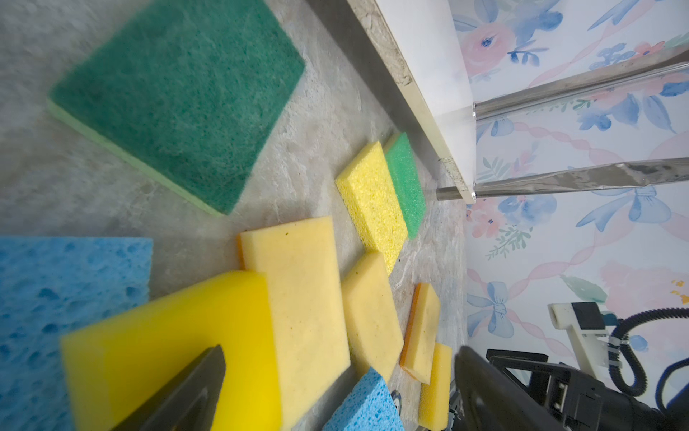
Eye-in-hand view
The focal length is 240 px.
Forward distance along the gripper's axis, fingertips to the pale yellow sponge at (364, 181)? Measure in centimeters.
Around 16.7 centimeters
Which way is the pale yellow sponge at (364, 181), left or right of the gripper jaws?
Right
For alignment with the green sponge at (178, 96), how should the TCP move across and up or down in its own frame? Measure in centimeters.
6.9 centimeters left, 8.6 centimeters up
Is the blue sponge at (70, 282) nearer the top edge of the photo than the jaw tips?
Yep
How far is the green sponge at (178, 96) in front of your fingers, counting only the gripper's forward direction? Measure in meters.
Around 0.057 meters
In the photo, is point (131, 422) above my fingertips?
Nope
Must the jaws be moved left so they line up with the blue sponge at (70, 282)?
Yep
